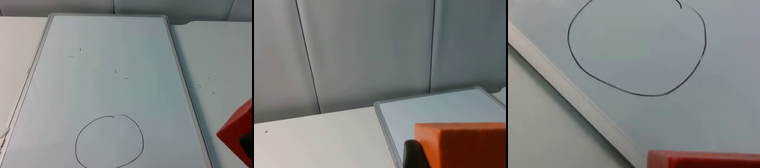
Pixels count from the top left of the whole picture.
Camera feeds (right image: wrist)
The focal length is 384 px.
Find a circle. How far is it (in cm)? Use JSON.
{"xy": [637, 41], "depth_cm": 39.3}
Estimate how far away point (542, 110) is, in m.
0.38
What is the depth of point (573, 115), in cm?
37.6
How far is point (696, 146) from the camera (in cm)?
35.5
